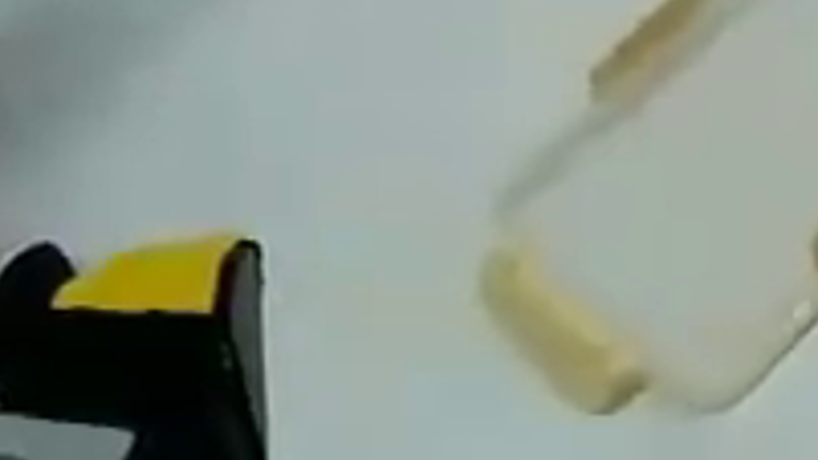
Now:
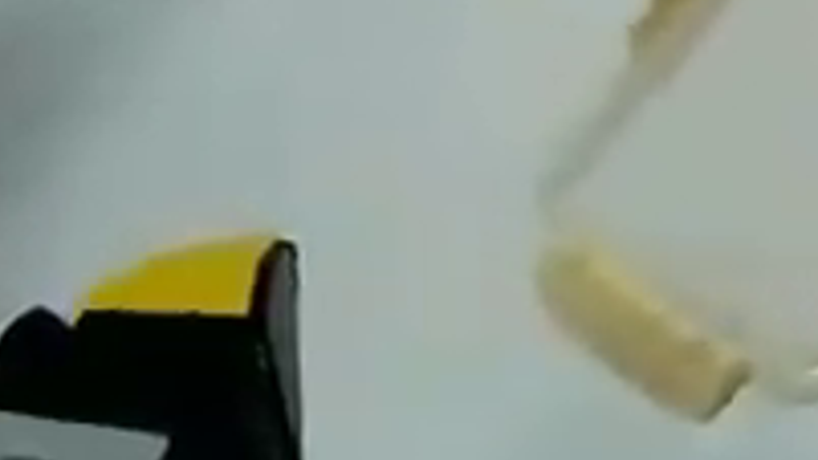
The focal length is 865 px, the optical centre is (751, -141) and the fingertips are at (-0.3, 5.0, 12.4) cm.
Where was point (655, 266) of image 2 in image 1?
[574, 279]
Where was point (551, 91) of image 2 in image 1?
[524, 114]
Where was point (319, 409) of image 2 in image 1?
[285, 403]
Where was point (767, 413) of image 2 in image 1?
[666, 417]
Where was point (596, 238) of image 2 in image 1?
[529, 247]
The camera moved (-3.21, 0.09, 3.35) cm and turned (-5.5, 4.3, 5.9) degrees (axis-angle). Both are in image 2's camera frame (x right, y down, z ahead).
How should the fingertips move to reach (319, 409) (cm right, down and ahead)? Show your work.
In image 1: (285, 403)
Lens distortion: too large to triangulate
Depth: about 19.3 cm
Right of the camera: about -12.7 cm
Down from the camera: about 16.2 cm
Offset = (right, down, depth) - fingertips = (-12.7, 16.2, 19.3) - (-0.3, 5.0, 12.4) = (-12.4, 11.2, 6.9) cm
Between the fingers? no
